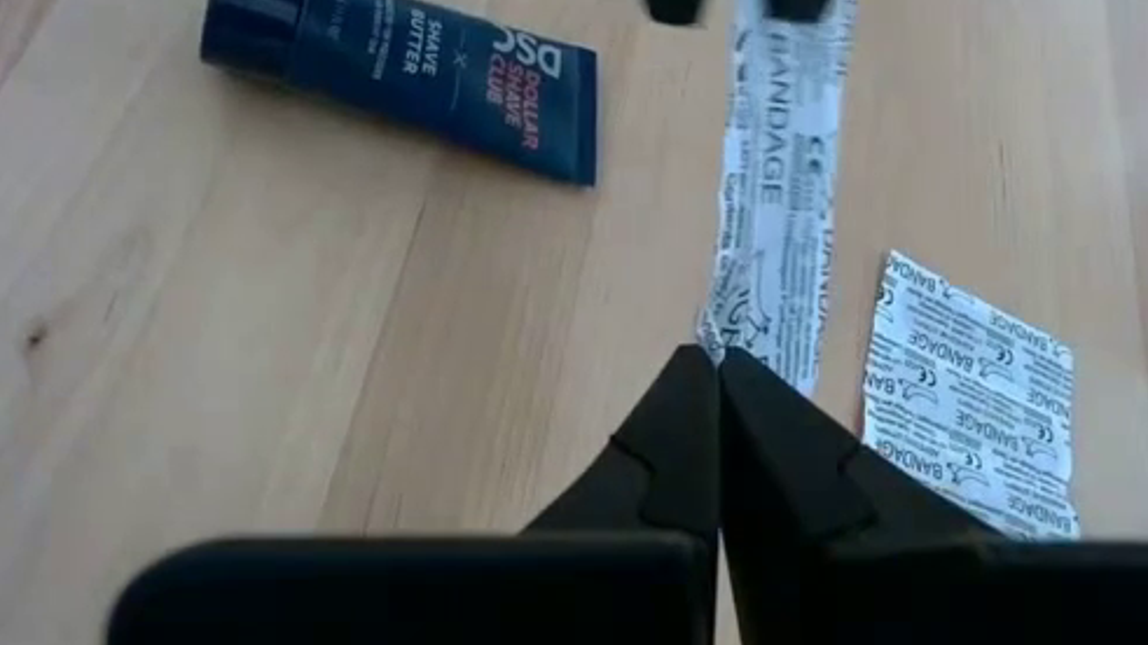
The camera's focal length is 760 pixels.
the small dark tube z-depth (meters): 0.198
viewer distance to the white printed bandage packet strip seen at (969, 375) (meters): 0.261
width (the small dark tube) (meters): 0.031
